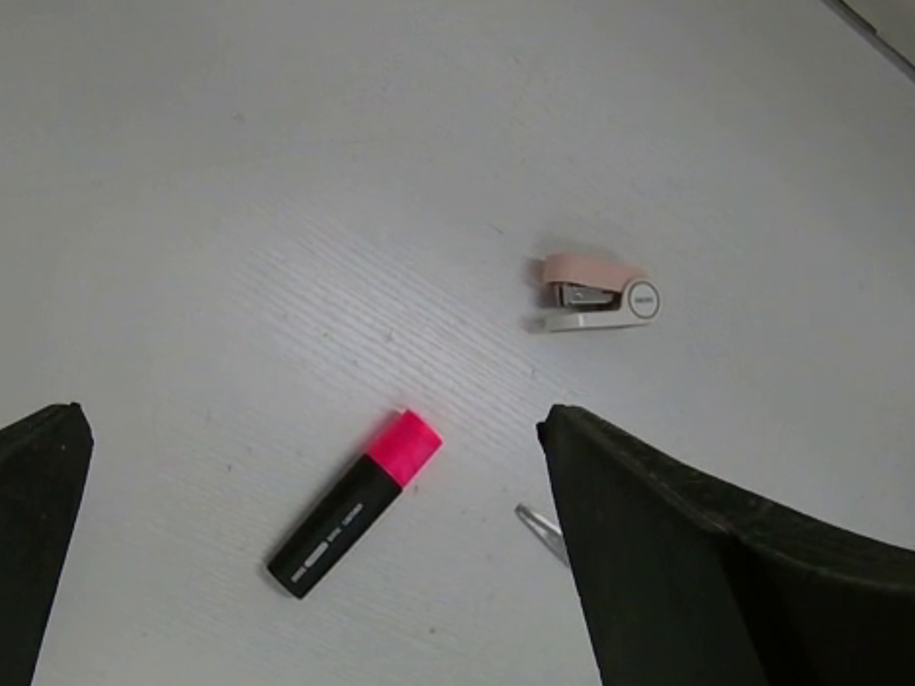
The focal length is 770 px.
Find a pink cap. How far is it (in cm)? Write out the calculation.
Location: (407, 442)
Opposite edges: (385, 469), (425, 424)
Apparent size = √((425 - 385)² + (469 - 424)²) = 60 px
Actual size ≈ 3.1 cm
Distance from the camera = focal length · actual size / apparent size = 770 · 3.1 / 60 = 39.8 cm
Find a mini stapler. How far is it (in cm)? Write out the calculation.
Location: (595, 292)
Opposite edges: (550, 292), (656, 288)
Apparent size = √((656 - 550)² + (292 - 288)²) = 106 px
Actual size ≈ 5.9 cm
Distance from the camera = focal length · actual size / apparent size = 770 · 5.9 / 106 = 42.9 cm
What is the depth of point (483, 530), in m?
0.406
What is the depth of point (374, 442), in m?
0.382
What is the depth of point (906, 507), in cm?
51.0
